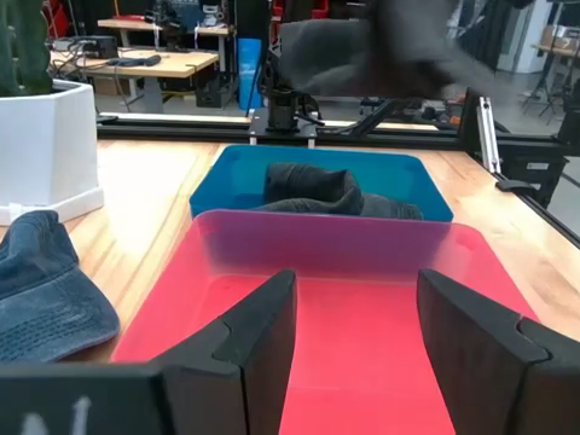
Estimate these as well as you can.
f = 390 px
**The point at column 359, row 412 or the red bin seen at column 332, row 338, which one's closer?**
point at column 359, row 412

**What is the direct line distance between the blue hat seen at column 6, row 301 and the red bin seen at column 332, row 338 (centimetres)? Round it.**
24

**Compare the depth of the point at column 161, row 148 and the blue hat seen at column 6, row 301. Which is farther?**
point at column 161, row 148

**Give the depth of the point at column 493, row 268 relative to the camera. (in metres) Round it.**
0.30

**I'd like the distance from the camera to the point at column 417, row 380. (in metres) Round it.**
0.28

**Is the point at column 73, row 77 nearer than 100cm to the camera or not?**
no

